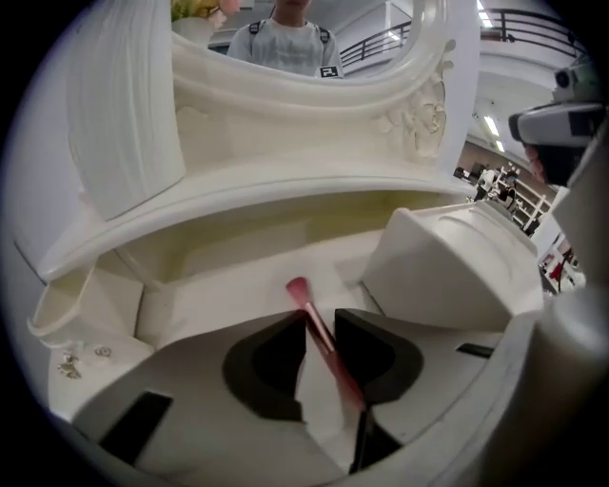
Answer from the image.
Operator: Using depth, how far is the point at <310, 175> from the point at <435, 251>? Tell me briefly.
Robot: Around 3.8 inches.
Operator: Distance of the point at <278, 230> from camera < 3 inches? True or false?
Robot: False
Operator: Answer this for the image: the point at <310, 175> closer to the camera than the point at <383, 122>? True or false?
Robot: True
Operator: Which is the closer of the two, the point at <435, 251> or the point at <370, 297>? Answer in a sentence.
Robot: The closer one is the point at <435, 251>.
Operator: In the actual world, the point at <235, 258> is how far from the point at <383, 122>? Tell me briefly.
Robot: Around 11.4 inches, point to point.
